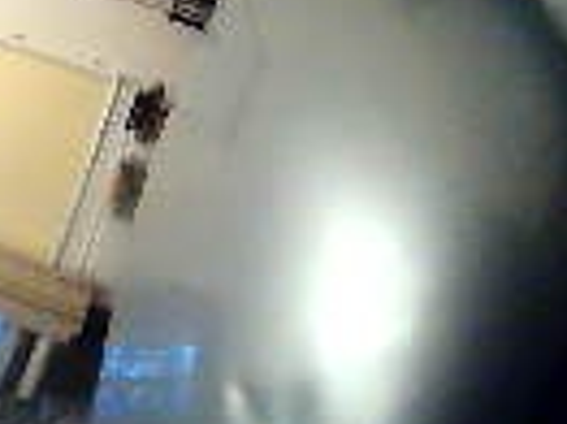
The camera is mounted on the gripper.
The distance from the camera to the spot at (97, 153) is 212 centimetres.
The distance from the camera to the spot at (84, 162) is 210 centimetres.
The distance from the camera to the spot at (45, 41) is 188 centimetres.
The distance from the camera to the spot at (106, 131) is 214 centimetres.
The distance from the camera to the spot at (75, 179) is 208 centimetres.
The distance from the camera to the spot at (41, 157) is 193 centimetres.
